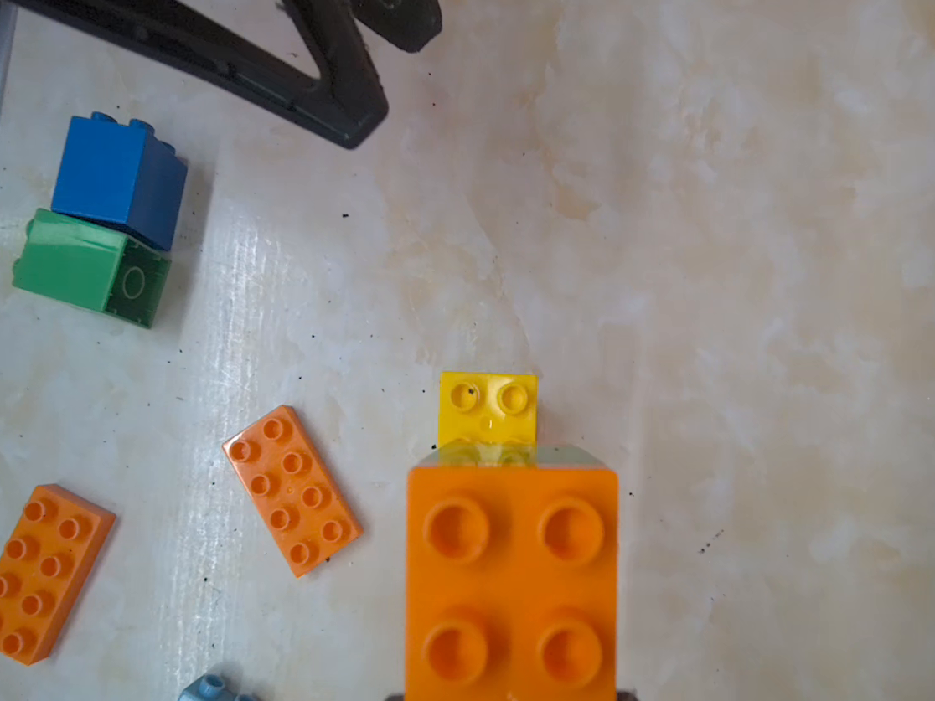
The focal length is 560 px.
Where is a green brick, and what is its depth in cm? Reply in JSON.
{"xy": [82, 265], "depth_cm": 22.6}
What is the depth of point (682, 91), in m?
0.271
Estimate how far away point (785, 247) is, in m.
0.268
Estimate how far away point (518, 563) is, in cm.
7.9
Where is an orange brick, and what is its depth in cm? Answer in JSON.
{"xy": [43, 568], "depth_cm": 23.6}
